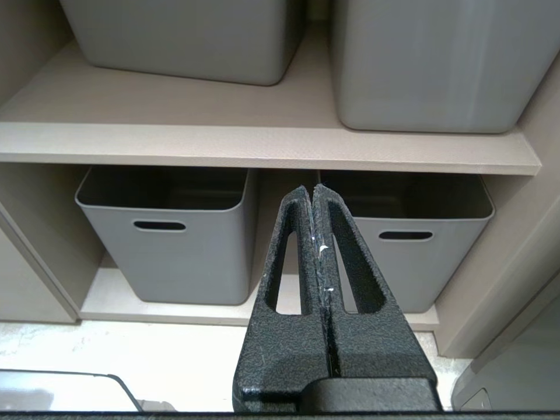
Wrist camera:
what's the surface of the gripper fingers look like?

They're black with a rough, speckled texture and a few small white marks.

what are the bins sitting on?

pale beige shelves

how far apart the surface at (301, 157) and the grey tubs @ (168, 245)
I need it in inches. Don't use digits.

ten inches

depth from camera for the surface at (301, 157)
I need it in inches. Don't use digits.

seventeen inches

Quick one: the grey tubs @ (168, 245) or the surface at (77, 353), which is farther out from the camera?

the surface at (77, 353)

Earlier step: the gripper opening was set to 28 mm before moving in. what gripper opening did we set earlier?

The gripper opening was set to 28 mm.

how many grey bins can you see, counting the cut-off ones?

four

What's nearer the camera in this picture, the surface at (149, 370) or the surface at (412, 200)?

the surface at (149, 370)

